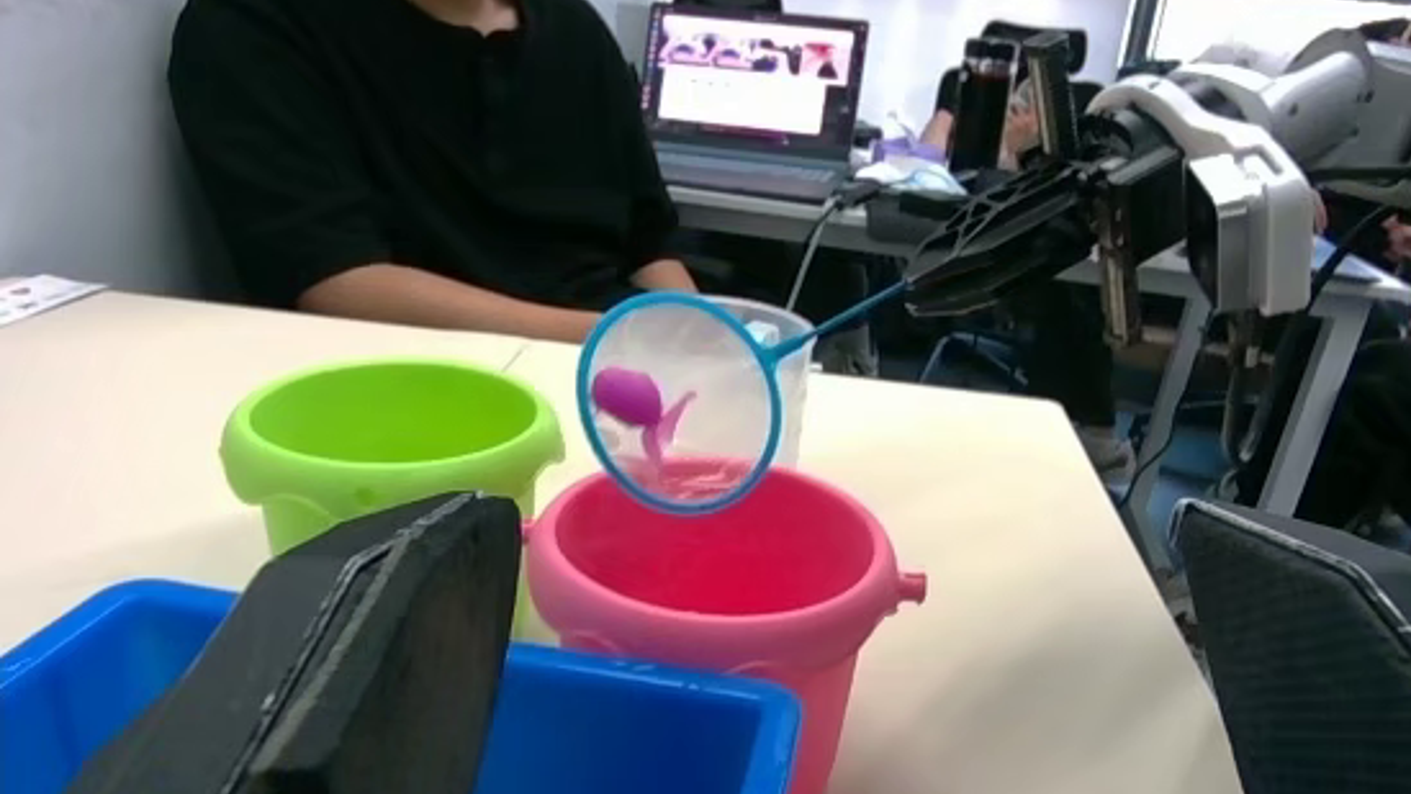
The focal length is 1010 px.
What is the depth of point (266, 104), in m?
0.87
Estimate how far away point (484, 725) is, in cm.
9.0
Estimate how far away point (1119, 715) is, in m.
0.42
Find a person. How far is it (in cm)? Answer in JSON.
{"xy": [422, 116], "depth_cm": 95.1}
